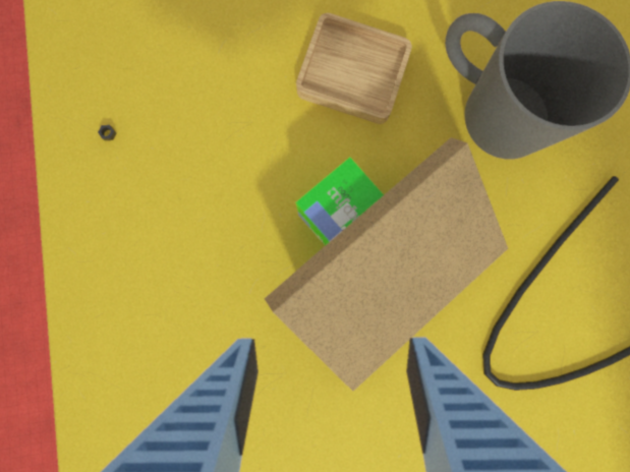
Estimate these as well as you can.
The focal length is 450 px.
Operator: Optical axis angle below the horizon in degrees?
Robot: roughly 83°
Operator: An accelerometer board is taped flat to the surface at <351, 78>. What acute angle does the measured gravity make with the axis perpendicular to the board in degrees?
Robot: roughly 0°
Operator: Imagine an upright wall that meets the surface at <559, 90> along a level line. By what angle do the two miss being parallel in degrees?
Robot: roughly 5°
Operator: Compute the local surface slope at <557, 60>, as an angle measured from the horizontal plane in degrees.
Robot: roughly 85°
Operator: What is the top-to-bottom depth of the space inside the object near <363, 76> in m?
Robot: roughly 0.008 m
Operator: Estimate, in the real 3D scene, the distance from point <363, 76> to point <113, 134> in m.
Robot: roughly 0.180 m
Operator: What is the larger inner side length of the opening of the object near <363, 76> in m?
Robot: roughly 0.062 m
